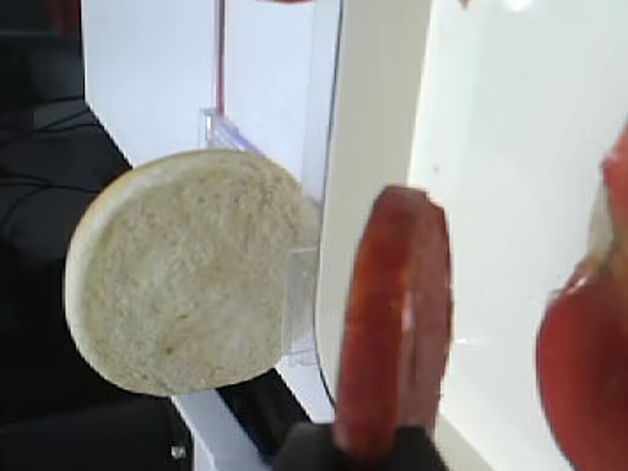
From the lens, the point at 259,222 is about 0.301 m away.
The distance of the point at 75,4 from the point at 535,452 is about 1.543 m.
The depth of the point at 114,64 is 0.633 m.
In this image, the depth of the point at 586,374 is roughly 0.161 m.
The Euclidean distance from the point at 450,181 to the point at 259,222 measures 0.082 m.
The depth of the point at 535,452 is 0.219 m.
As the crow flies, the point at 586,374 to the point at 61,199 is 1.638 m.
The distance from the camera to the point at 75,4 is 1.606 m.
